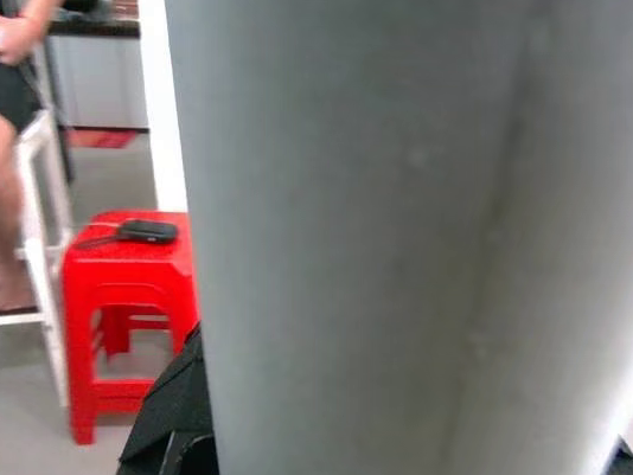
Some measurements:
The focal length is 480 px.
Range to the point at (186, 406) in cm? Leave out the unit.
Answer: 6.5
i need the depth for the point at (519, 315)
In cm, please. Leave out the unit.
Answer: 4.8
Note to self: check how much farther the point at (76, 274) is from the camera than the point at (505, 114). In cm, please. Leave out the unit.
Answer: 82.0
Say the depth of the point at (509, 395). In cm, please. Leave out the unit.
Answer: 5.1
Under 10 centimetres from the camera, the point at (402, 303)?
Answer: yes
